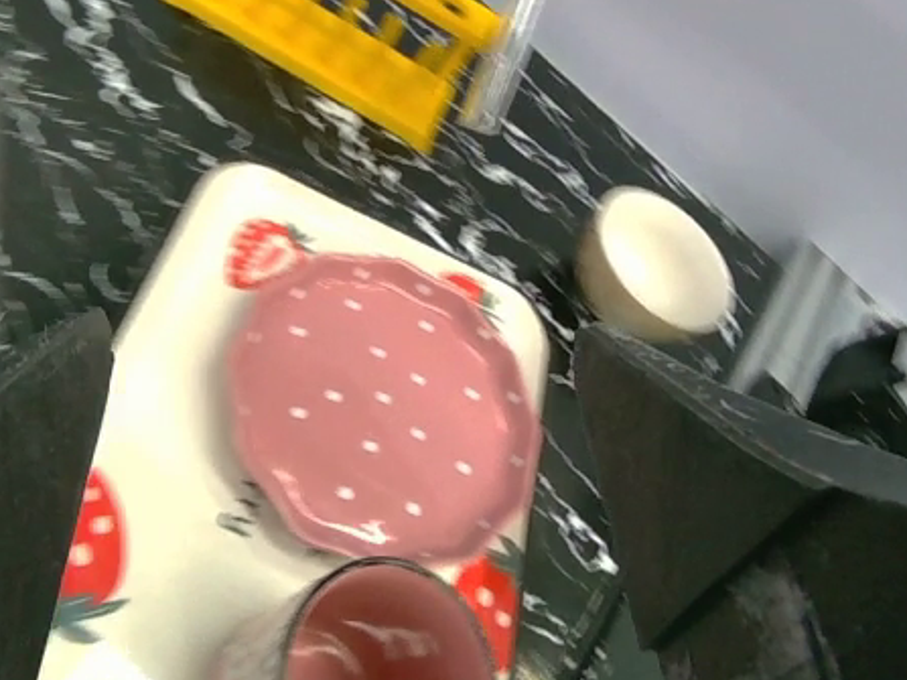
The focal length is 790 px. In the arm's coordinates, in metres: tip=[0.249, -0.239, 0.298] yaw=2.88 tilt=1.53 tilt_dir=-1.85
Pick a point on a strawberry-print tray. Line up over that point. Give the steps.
Strawberry-print tray: at (183, 551)
Going straight down, the gripper lands at: (114, 633)
Gap right in the image ≈ 0.026 m
Gap up in the image ≈ 0.040 m
Image right, in the arm's axes = (cos(yaw), sin(yaw)) = (cos(2.88), sin(2.88)) = (-0.966, 0.259)
Image up, in the arm's axes = (-sin(yaw), cos(yaw)) = (-0.259, -0.966)
Move = gap right × image right + gap up × image up = 0.026 × (-0.966, 0.259) + 0.040 × (-0.259, -0.966) = (-0.035, -0.032) m
Target = tip + move = (0.249, -0.239) + (-0.035, -0.032) = (0.214, -0.271) m
Distance to move = √((-0.035)² + (-0.032)²) = 0.047 m
Lined up before moving (within 0.02 m)? 0.047 ≥ 0.02, so no
